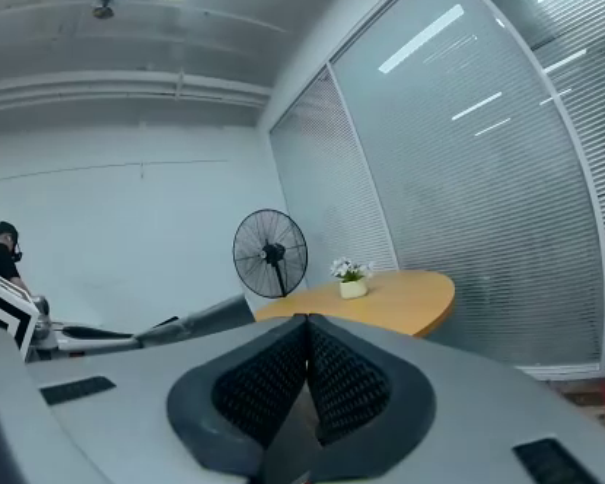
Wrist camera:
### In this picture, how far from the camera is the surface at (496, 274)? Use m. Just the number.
0.87

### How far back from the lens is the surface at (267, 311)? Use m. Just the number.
1.17

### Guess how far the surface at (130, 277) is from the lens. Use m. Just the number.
1.60

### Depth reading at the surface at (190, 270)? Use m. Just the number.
1.86

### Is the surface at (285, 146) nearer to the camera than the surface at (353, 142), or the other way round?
surface at (353, 142)

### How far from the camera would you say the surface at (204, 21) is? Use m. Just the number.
1.45

